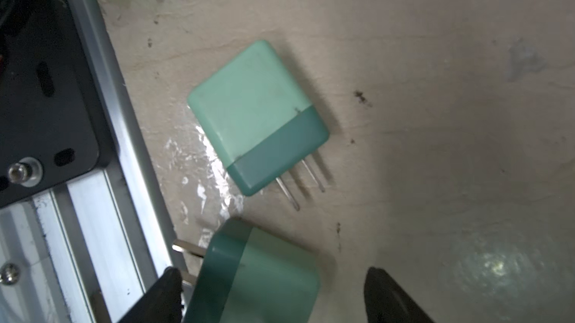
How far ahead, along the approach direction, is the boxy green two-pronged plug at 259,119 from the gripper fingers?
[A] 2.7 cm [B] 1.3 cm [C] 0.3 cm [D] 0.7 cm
[A] 2.7 cm
